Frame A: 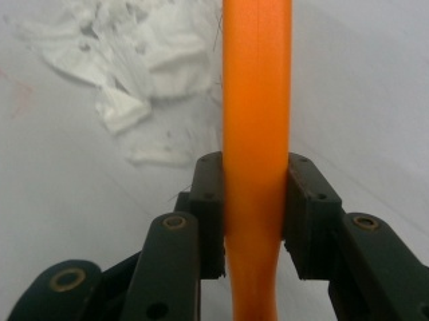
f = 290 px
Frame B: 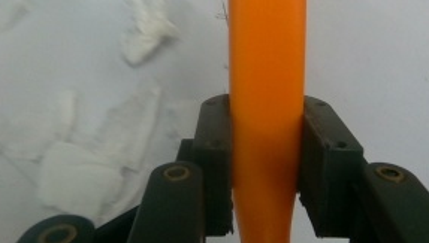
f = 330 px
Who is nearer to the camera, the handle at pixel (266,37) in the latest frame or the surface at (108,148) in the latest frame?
The handle at pixel (266,37) in the latest frame.
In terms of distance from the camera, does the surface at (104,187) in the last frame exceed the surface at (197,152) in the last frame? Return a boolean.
True
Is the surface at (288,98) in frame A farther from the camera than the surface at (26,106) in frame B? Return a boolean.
False
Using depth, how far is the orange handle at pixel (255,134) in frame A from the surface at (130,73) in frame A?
13.9 cm.
